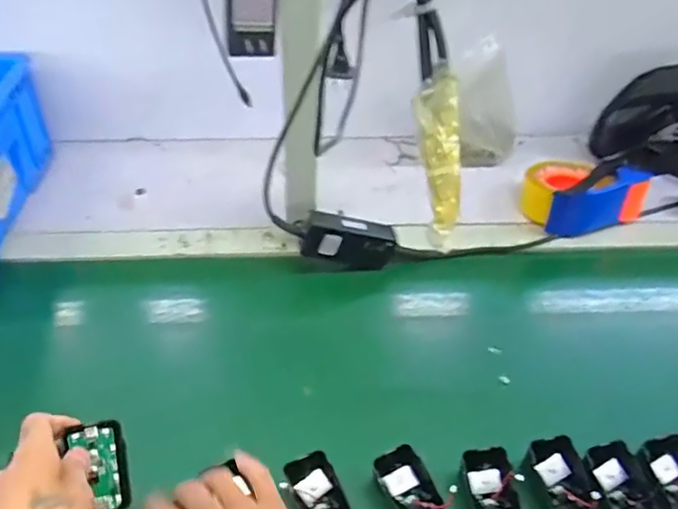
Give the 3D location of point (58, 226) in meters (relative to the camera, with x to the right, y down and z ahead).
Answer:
(-0.384, -0.034, 0.768)

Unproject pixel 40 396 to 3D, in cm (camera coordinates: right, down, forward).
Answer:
(-50.4, 24.1, 90.6)

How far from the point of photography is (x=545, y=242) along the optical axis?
774mm

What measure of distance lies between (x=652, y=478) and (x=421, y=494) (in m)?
0.210

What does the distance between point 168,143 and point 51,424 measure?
0.646 meters

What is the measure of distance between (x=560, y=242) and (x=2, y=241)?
2.370 ft

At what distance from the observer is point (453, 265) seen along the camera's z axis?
2.841ft

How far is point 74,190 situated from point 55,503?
619 mm

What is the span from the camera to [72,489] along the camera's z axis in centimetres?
33.4

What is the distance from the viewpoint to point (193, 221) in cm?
79.6

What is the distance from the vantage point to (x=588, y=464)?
0.508 meters

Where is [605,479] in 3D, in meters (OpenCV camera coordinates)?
(0.245, 0.210, 0.513)

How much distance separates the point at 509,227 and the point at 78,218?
23.76 inches

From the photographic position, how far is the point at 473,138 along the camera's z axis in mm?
903

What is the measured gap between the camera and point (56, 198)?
0.814m

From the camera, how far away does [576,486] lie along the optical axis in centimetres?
50.7

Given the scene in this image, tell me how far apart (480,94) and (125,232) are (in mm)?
547

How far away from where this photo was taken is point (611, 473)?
515mm
